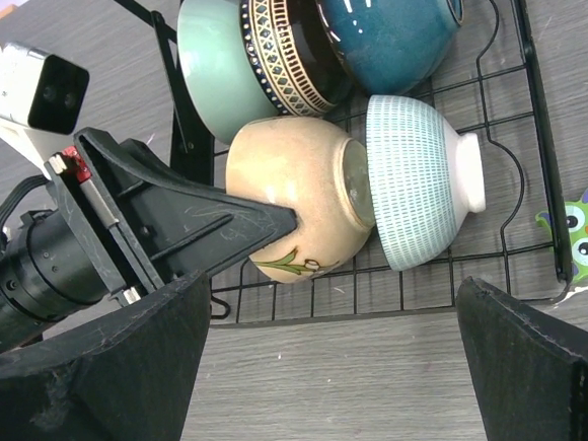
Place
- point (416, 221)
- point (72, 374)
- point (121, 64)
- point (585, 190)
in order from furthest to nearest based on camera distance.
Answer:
point (121, 64)
point (585, 190)
point (416, 221)
point (72, 374)

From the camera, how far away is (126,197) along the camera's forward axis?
24.0 centimetres

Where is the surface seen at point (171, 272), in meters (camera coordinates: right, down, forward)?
(-0.065, 0.028, 0.244)

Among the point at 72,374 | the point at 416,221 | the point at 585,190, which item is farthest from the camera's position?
the point at 585,190

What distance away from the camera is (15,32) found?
0.742 m

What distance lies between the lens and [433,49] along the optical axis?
27.3cm

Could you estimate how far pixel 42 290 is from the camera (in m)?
0.250

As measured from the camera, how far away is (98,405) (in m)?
0.084

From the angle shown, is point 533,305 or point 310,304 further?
point 310,304

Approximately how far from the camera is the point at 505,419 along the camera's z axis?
0.101 meters

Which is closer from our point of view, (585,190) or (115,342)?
(115,342)

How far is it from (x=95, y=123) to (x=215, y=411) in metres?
0.385

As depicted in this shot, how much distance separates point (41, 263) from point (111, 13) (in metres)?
0.483

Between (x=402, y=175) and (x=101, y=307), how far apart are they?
395 mm

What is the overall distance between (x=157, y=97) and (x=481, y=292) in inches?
18.90

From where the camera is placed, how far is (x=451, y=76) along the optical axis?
0.337 metres

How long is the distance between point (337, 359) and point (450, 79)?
0.238 m

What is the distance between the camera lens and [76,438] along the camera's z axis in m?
0.078

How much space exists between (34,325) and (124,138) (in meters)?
0.320

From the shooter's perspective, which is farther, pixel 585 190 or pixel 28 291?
pixel 585 190

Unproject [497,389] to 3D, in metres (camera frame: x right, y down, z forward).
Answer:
(0.053, 0.044, 0.107)

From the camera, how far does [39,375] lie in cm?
6.9

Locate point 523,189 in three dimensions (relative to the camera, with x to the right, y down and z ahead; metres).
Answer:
(0.154, -0.021, 0.279)
